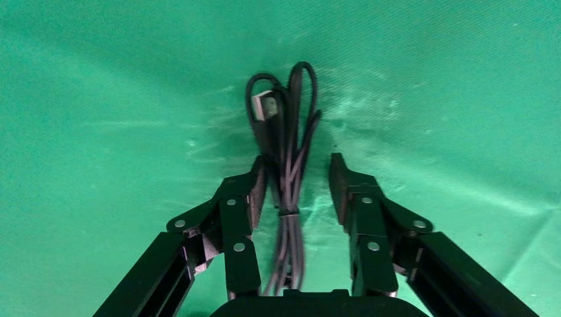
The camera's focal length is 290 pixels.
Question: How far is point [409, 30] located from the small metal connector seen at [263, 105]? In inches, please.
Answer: 3.1 in

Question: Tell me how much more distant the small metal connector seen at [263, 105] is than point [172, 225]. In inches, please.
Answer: 1.3 in

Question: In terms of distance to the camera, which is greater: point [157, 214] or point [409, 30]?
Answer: point [157, 214]

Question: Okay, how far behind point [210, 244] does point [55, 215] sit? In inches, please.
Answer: 1.4 in

